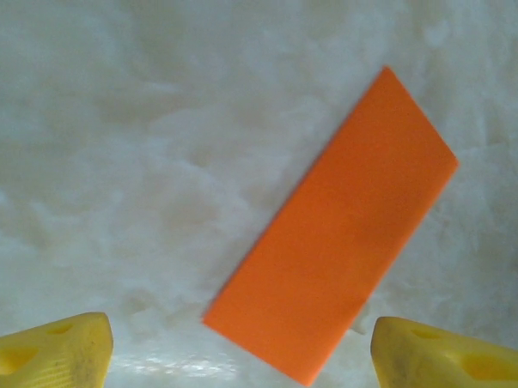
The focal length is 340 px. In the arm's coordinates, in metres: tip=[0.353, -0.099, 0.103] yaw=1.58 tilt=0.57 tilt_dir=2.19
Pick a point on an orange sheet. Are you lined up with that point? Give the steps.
Orange sheet: pixel (299, 289)
Going straight down, the gripper lands at: (159, 253)
Offset right in the image ≈ 0.088 m
Offset up in the image ≈ -0.034 m
Image right, in the arm's axes = (cos(yaw), sin(yaw)) = (cos(1.58), sin(1.58)) = (-0.009, 1.000)
Image up, in the arm's axes = (-sin(yaw), cos(yaw)) = (-1.000, -0.009)
Move = offset right × image right + offset up × image up = 0.088 × (-0.009, 1.000) + (-0.034) × (-1.000, -0.009) = (0.033, 0.088) m
Target = tip + move = (0.353, -0.099) + (0.033, 0.088) = (0.386, -0.011) m
Distance to move = √(0.033² + 0.088²) = 0.094 m
Lined up (within 0.02 m)? 0.094 ≥ 0.02, so no
